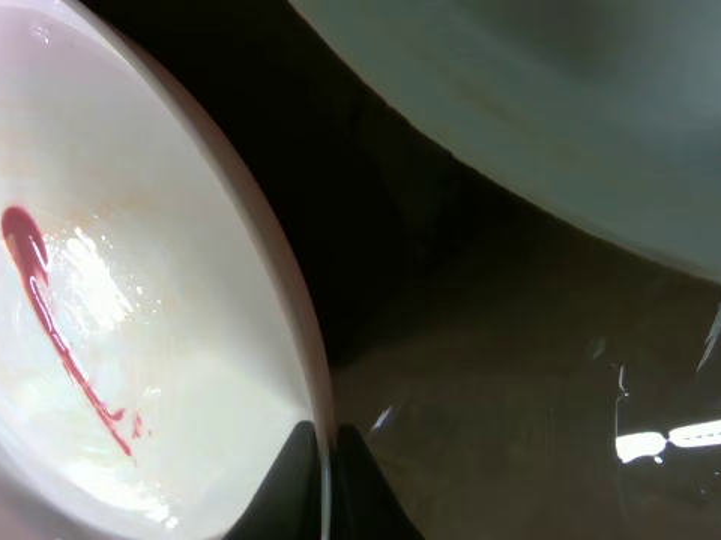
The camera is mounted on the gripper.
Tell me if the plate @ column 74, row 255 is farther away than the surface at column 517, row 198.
Yes
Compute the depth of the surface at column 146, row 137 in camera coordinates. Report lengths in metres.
Approximately 0.102 metres
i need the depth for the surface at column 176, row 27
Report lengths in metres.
Approximately 0.097 metres
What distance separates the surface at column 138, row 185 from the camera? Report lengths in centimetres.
Approximately 10.8 centimetres
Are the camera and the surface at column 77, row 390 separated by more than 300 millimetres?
No
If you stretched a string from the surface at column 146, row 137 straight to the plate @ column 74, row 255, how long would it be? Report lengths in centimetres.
Approximately 4.3 centimetres
